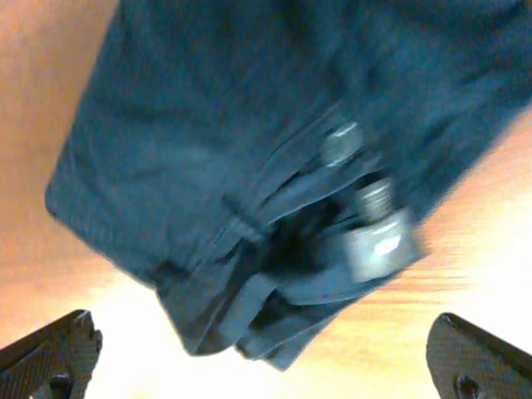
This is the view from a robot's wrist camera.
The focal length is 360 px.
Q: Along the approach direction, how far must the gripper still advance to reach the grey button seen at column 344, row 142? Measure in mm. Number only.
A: 156
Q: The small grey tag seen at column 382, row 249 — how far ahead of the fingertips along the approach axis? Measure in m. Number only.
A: 0.132
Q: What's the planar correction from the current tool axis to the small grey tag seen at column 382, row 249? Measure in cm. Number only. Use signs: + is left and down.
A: [-7.9, 5.9]
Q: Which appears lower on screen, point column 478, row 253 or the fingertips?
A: the fingertips
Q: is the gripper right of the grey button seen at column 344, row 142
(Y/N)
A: N
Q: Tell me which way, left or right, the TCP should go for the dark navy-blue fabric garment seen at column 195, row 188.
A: left
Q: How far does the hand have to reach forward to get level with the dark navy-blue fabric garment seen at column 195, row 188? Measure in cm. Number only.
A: 19.2
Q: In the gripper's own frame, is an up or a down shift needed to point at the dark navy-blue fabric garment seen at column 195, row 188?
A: down
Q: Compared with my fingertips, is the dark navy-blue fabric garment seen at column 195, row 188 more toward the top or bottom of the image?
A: top
